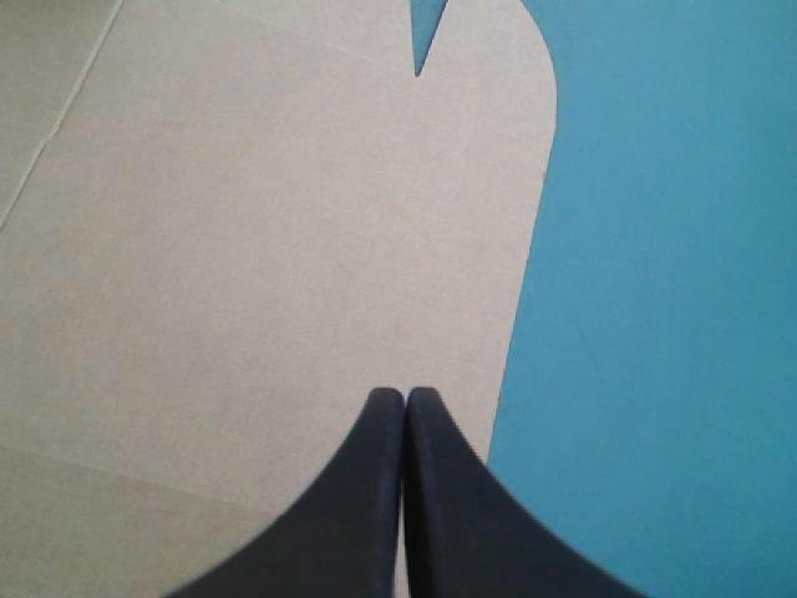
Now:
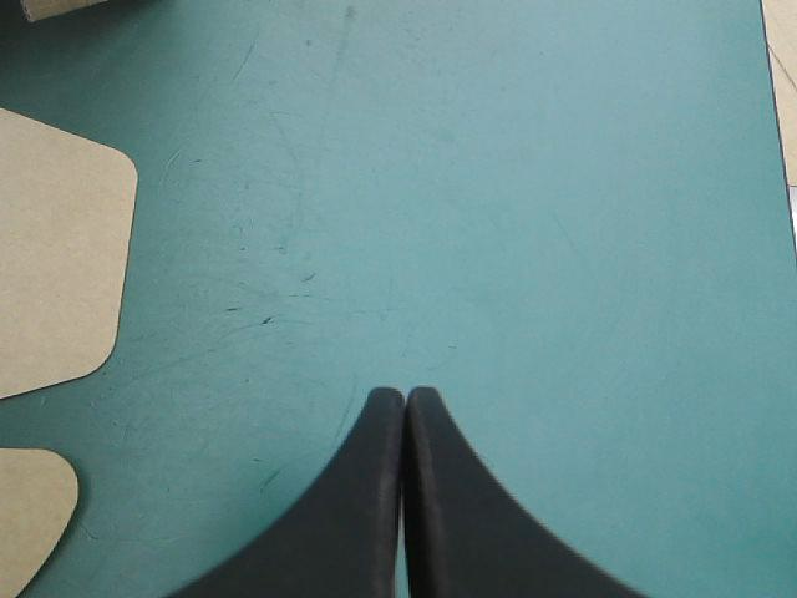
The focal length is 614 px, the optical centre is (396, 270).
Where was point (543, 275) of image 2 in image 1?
[561, 388]
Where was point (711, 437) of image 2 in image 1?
[708, 564]
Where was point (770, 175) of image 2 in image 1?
[791, 292]
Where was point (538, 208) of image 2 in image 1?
[562, 316]
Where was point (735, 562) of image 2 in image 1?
out of view
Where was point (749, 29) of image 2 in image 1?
[786, 134]
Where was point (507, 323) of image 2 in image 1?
[522, 436]
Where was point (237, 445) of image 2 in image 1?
hidden
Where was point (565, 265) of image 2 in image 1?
[584, 378]
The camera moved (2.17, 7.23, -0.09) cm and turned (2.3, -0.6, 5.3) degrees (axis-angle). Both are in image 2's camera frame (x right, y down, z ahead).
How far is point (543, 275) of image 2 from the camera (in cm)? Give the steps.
Same point in image 1: (561, 388)
Lens distortion: small
With the camera's turn undone = (561, 388) rotated by (-2.3, 0.6, -5.3) degrees = (581, 398)
Parallax in y = 398 - 275 = 123 px
Pixels from centre = 398 - 270 = 128 px
Depth = (focal length * move down - pixels from centre * move ahead) / parallax = (614 * 7.23 - 128 * (-0.09)) / 123 = (4439.22 - (-11.52)) / 123 = 4450.74 / 123 = 36.2 cm
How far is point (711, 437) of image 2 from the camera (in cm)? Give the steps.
Same point in image 1: (708, 564)
Lens distortion: small
With the camera's turn undone = (708, 564) rotated by (-2.3, 0.6, -5.3) degrees = (750, 565)
Parallax in y = 565 - 437 = 128 px
Pixels from centre = 565 - 270 = 295 px
Depth = (focal length * move down - pixels from centre * move ahead) / parallax = (614 * 7.23 - 295 * (-0.09)) / 128 = (4439.22 - (-26.55)) / 128 = 4465.77 / 128 = 34.9 cm
